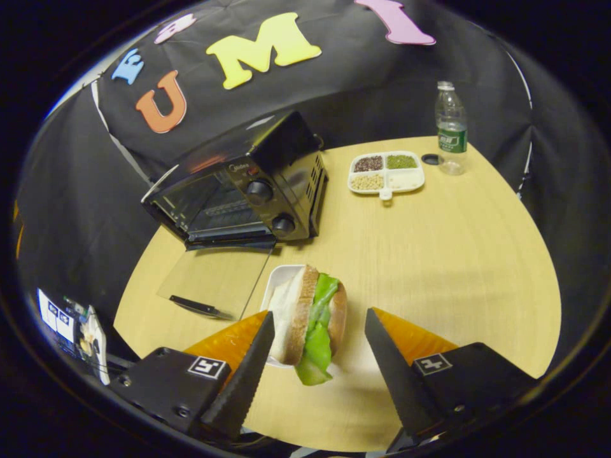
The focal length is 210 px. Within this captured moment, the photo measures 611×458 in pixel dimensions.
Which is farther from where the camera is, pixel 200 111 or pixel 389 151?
pixel 200 111

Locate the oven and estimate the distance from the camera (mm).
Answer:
(242, 187), 255 mm

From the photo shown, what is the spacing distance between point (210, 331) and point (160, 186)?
0.345 metres

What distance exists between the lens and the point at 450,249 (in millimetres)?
227

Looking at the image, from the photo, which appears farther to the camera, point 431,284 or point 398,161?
point 398,161

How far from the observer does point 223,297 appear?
0.329 metres

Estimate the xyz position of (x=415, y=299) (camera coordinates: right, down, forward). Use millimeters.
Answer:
(132, 97, 206)

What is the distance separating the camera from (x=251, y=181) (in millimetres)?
244

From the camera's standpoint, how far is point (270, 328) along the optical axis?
0.409ft

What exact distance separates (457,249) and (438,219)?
6.6 centimetres

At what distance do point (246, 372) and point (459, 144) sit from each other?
0.428m

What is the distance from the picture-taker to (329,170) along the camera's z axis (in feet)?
1.545

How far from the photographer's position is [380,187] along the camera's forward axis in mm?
348

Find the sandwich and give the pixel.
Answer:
(313, 321)

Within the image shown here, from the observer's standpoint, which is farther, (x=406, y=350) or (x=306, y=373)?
(x=306, y=373)

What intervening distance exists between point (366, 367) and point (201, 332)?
11.45 inches

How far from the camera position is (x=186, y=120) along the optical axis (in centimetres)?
58.5

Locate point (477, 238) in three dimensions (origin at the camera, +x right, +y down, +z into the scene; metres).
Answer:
(0.247, 0.013, 0.215)

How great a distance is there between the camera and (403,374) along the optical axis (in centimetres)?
6.1
